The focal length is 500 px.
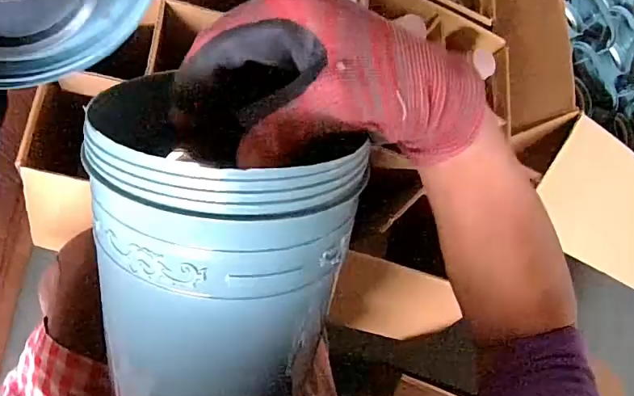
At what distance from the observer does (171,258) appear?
18.5 cm

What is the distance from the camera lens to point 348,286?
611mm

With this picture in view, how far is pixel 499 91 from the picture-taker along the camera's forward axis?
67.8cm

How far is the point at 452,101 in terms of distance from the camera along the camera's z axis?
225 mm

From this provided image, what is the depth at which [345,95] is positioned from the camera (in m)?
0.199

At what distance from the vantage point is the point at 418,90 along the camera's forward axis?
0.216 meters
